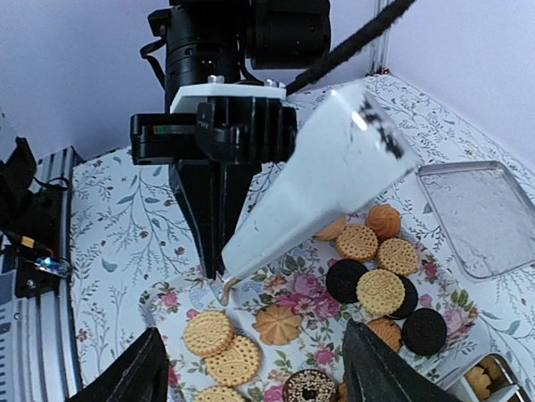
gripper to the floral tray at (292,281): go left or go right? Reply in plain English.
Relative to the end effector, the floral tray at (292,281) falls on the right.
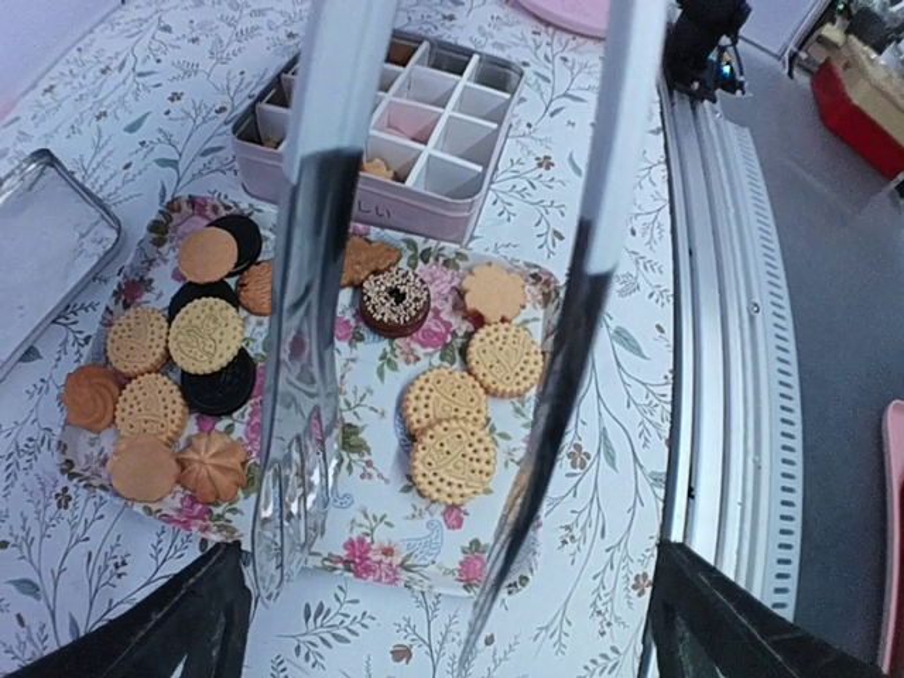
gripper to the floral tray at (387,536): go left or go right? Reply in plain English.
Relative to the end effector, the floral tray at (387,536) falls on the left.
